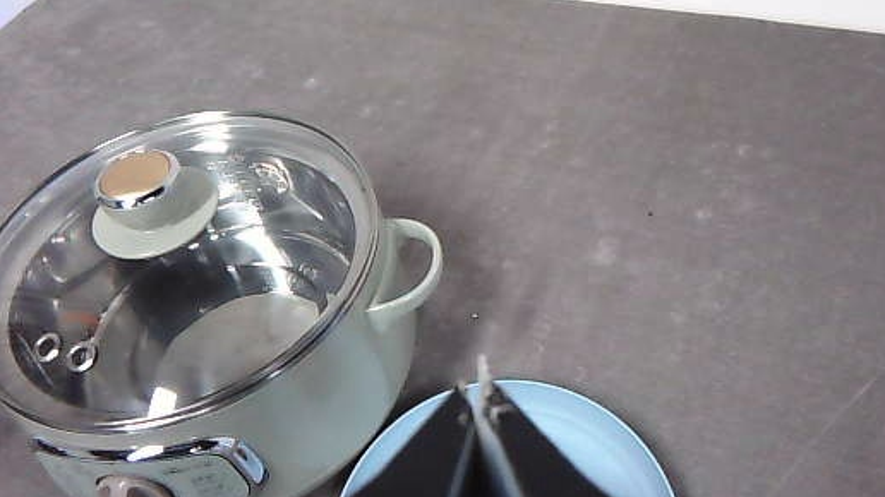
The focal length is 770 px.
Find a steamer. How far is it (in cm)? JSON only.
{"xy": [210, 413], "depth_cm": 38.2}
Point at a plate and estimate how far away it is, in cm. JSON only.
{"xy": [611, 465], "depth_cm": 47.4}
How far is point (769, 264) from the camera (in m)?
0.57
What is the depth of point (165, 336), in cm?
55.2
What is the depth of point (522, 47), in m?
0.78
